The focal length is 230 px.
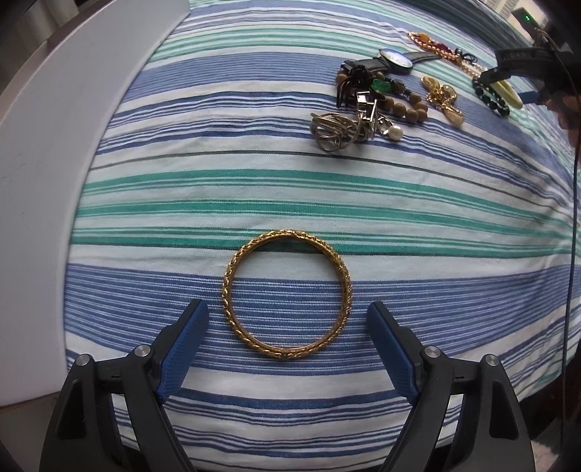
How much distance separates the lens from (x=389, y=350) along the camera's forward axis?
83 millimetres

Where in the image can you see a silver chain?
(332, 130)

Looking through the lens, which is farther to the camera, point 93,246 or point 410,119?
point 410,119

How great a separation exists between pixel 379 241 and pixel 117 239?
16.3cm

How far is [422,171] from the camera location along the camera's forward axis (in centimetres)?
14.2

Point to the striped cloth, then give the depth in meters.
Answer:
(288, 188), 0.132 meters

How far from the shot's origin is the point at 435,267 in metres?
0.125

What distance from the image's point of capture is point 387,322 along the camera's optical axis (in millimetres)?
92

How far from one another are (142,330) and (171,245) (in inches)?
2.14

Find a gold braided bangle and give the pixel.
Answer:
(226, 290)

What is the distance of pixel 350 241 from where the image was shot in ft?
0.415

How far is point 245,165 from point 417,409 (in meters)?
0.144

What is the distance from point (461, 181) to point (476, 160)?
4.3cm

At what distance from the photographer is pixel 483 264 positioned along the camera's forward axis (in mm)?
127

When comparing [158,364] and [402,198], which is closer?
[158,364]

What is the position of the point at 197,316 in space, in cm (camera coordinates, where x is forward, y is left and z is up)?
(9.5, 4.3, -3.7)

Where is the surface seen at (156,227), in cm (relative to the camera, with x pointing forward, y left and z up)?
(12.2, 8.0, 0.5)

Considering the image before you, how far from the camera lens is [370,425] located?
0.321ft

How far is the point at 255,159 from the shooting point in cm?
13.6

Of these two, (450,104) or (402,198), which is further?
(450,104)
